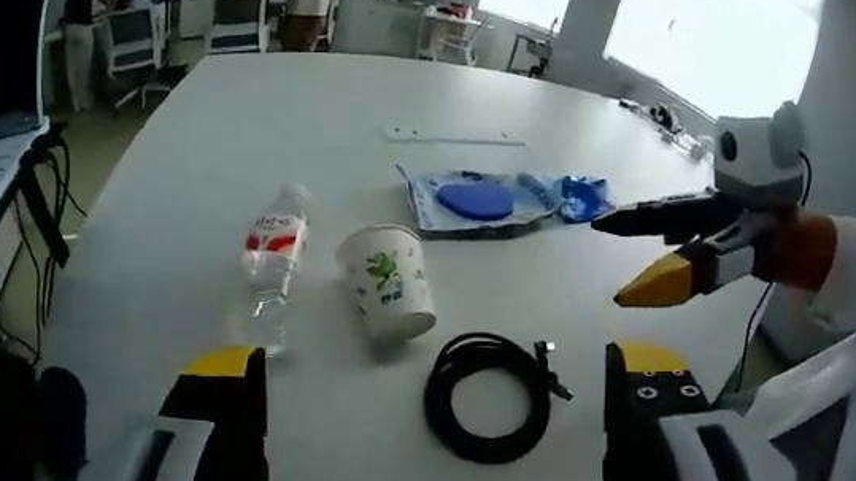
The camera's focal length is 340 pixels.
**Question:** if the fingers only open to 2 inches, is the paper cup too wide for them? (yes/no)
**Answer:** yes

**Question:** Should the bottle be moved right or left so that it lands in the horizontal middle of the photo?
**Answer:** right

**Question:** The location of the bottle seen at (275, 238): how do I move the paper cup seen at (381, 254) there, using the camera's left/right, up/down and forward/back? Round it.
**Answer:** 3 inches to the left, 0 inches up, 0 inches back

